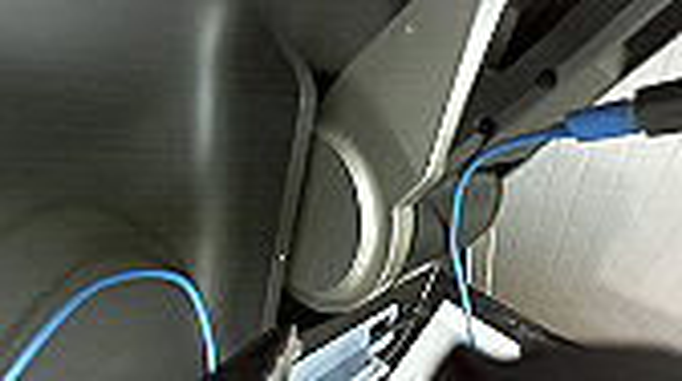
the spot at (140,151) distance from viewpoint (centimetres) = 18
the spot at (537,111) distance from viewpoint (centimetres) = 17
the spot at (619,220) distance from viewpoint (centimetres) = 105
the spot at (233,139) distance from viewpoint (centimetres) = 20
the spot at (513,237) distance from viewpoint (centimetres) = 144
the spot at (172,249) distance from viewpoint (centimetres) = 20
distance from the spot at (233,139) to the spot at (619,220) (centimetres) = 122
